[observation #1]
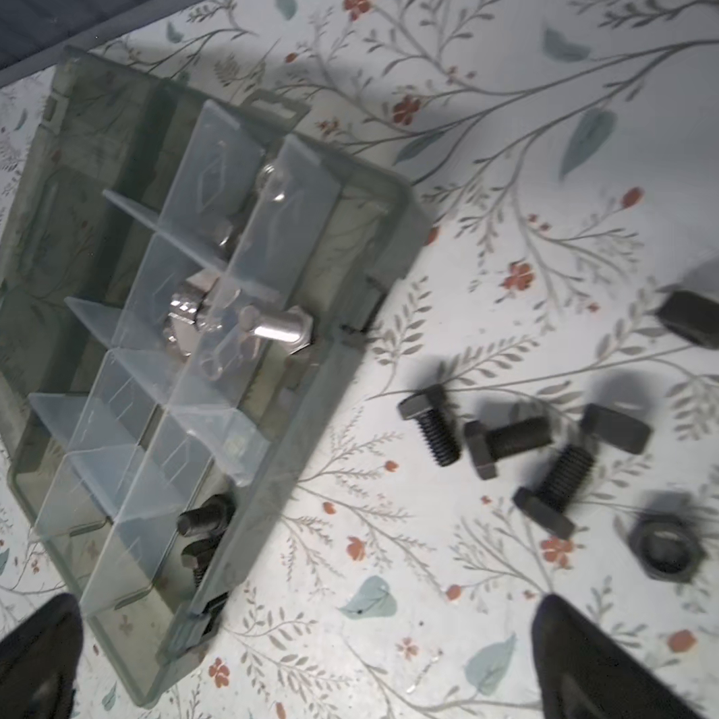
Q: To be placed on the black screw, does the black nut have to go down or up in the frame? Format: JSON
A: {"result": "up"}
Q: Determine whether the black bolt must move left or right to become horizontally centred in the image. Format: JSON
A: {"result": "left"}
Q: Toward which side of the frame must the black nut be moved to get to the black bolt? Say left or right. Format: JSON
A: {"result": "left"}
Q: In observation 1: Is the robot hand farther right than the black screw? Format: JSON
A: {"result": false}
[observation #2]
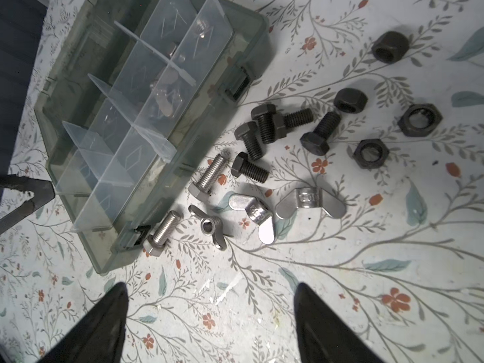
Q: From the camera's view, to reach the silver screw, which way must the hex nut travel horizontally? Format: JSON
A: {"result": "left"}
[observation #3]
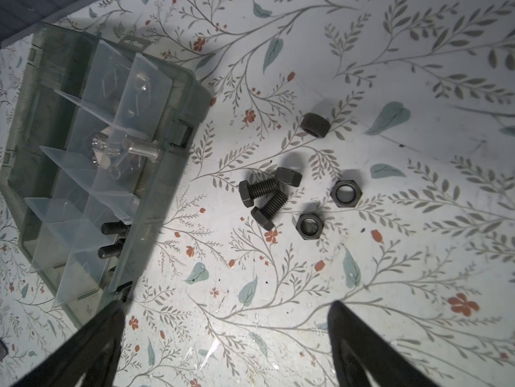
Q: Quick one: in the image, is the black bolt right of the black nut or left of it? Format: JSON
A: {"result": "left"}
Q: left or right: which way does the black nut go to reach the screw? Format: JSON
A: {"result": "left"}
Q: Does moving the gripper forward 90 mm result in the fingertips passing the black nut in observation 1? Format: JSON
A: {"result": true}
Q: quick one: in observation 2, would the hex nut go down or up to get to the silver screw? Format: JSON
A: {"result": "down"}
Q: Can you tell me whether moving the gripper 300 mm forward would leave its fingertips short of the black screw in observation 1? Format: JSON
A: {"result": false}
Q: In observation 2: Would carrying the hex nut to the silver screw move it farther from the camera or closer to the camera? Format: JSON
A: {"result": "farther"}
